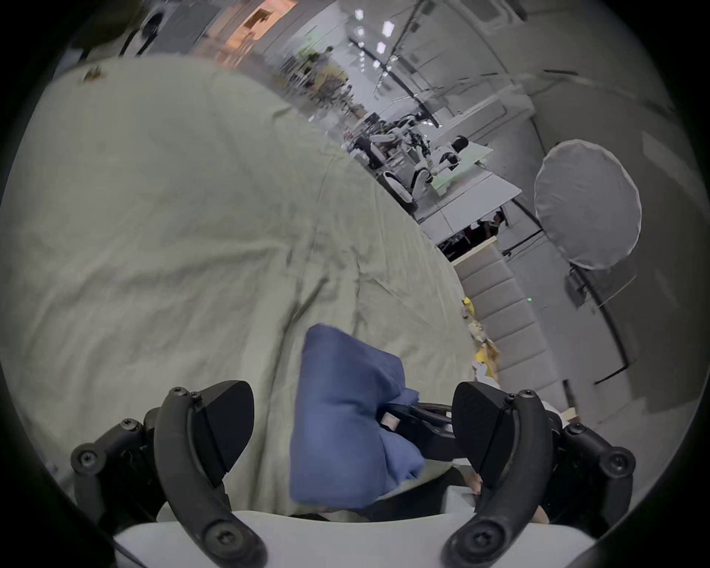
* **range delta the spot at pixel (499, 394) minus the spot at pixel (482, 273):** -111.3 cm.
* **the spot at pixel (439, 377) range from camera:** 44.0 cm.
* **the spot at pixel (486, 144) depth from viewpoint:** 443.5 cm.
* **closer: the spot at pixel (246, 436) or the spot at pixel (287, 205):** The spot at pixel (246, 436).
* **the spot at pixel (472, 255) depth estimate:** 130.3 cm.
